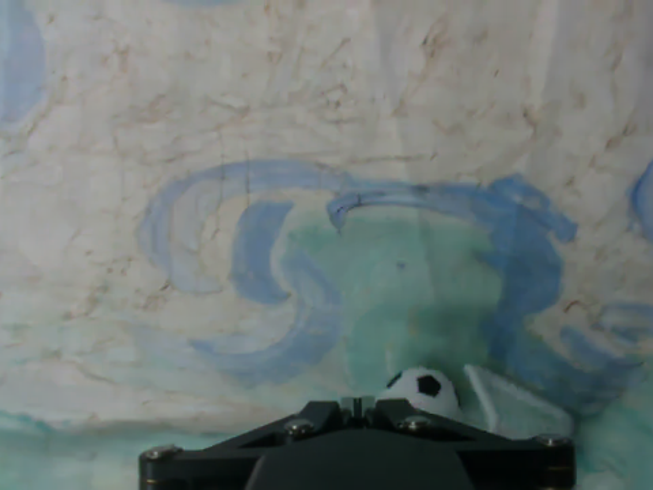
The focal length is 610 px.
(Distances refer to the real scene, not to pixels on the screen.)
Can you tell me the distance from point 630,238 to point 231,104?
0.610 ft

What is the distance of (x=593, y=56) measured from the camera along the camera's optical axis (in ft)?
0.846

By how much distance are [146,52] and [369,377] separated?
171 mm

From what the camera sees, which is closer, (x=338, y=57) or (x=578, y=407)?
(x=338, y=57)

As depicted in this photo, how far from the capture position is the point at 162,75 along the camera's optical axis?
263 millimetres

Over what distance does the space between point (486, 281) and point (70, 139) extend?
19.0 centimetres

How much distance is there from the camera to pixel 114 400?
28.6cm

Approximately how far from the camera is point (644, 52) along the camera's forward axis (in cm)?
25.7

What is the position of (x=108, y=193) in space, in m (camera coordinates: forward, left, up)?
(0.271, 0.093, 0.022)

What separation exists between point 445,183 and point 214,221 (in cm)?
10.3

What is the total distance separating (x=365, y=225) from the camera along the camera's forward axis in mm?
271

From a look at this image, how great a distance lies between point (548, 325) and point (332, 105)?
13.9 centimetres

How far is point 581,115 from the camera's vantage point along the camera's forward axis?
0.858 ft

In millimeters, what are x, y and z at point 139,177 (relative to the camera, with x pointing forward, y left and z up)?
(270, 80, 29)

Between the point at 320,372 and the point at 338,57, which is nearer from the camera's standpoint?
the point at 338,57

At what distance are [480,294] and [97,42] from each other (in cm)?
19.6

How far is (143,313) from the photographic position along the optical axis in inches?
11.00

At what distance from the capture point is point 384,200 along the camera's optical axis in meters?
0.269

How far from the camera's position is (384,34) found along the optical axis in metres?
0.258

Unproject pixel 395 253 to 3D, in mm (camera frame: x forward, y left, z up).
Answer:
(272, -31, -4)
